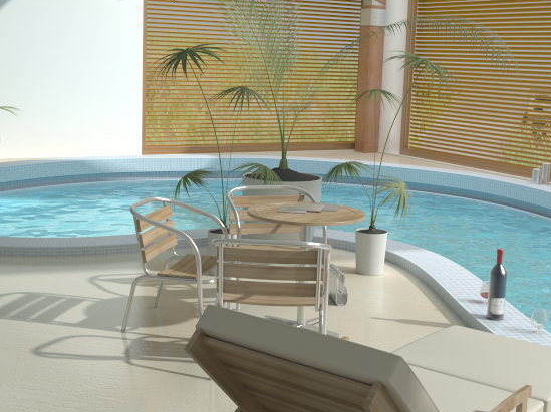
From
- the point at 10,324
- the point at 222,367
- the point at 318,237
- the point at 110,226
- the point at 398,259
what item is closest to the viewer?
the point at 222,367

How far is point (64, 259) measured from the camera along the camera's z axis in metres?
6.96

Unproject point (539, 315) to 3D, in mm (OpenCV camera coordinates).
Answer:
(1530, 634, 5150)

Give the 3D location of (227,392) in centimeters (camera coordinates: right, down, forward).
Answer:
(-15, 59, 282)

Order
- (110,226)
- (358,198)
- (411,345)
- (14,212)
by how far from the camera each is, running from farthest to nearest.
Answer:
(358,198)
(14,212)
(110,226)
(411,345)

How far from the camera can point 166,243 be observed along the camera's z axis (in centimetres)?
549

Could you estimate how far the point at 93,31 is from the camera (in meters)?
13.2

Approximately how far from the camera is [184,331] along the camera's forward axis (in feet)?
17.3

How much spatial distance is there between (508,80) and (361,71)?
2880 millimetres

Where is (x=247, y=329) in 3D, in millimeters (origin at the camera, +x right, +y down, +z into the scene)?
(-82, 361, 2603)

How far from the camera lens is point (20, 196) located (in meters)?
11.3

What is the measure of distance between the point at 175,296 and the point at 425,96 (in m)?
10.1

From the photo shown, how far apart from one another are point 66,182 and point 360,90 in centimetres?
561

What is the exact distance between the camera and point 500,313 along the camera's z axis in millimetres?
5416

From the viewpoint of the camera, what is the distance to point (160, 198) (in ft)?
18.2

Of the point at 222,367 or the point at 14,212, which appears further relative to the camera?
the point at 14,212

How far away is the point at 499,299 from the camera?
17.7ft

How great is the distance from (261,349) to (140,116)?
11506mm

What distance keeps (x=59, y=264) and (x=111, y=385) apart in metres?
2.60

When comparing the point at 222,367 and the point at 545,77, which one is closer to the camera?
the point at 222,367

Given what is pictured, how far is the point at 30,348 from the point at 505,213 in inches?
308

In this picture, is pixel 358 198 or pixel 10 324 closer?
pixel 10 324

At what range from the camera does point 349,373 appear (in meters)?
2.36
